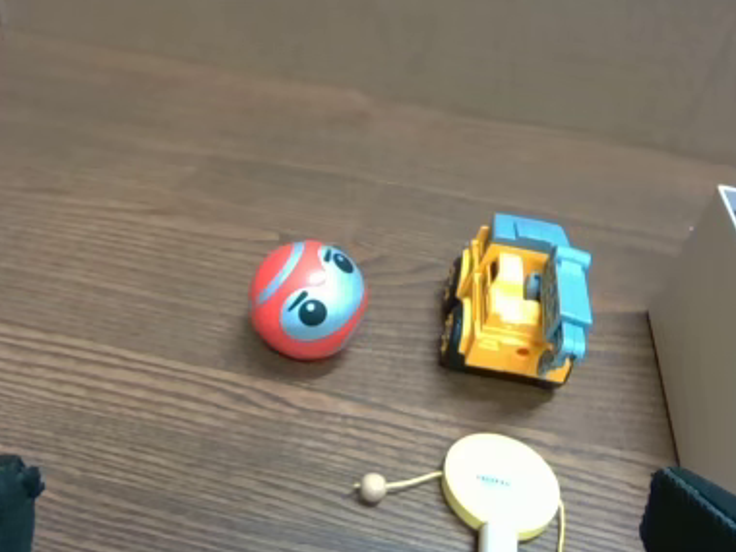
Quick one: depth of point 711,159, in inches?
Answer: 23.8 inches
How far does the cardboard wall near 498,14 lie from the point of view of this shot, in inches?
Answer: 21.6 inches
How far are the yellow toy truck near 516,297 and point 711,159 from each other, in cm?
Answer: 41.5 centimetres
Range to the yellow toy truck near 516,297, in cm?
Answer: 30.1 centimetres
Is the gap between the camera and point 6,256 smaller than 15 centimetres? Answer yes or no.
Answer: no
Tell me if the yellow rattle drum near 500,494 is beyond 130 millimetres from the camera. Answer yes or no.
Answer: yes
